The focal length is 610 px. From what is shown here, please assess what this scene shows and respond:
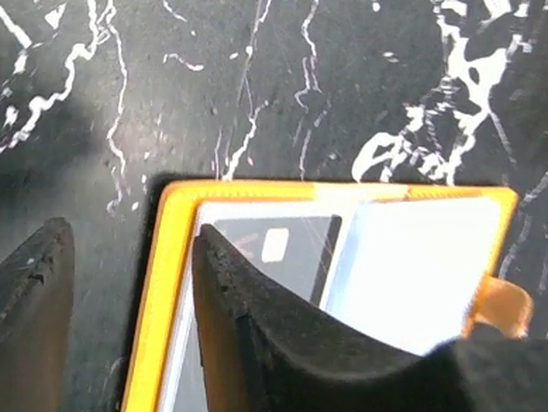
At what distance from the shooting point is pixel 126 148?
0.579ft

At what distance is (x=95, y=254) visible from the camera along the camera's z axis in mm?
184

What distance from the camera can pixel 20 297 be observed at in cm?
8.9

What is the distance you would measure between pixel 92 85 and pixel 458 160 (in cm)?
15.1

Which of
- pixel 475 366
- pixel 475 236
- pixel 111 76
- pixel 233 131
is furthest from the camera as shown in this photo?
pixel 475 236

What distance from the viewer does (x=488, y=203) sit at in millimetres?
261

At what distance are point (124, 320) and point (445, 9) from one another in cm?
15.3

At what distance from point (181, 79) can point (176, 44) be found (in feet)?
0.04

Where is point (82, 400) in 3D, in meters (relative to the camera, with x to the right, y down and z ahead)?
(-0.065, 0.067, 0.204)

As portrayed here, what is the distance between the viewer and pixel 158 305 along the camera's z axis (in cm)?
19.6

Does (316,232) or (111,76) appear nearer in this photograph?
(111,76)

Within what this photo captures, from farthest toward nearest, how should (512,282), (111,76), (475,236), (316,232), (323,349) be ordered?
(512,282)
(475,236)
(316,232)
(111,76)
(323,349)

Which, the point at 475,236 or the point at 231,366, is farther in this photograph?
the point at 475,236

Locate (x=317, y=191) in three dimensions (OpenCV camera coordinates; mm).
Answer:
(14, -5, 216)

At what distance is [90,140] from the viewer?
0.555 feet

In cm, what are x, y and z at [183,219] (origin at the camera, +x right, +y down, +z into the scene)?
(-2.8, 0.4, 18.9)

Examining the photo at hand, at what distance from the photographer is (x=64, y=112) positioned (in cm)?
16.2

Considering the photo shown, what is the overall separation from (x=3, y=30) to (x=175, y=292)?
98 mm

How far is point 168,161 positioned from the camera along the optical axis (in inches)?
7.32

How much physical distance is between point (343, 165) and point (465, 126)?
0.06 meters

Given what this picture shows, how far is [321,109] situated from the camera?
0.21 meters

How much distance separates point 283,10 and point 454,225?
4.48 inches
